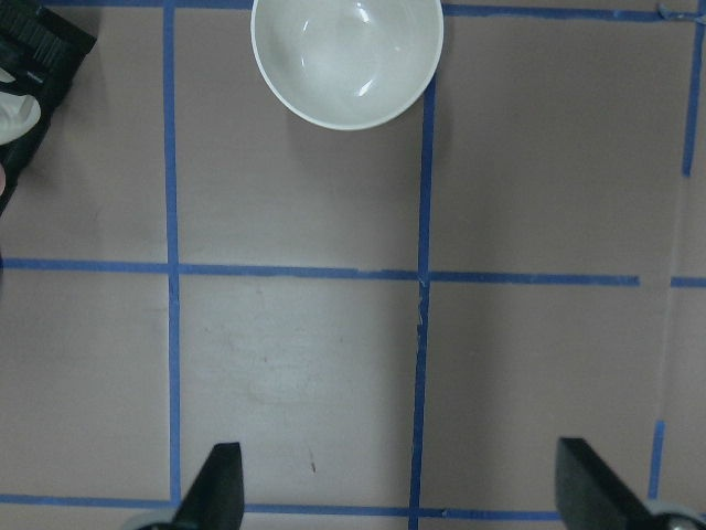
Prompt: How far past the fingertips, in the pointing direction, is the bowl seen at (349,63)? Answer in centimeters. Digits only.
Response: 33.0

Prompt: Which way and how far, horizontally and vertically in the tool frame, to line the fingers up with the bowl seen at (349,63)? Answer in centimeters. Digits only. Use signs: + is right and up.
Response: [-2.1, 20.6]

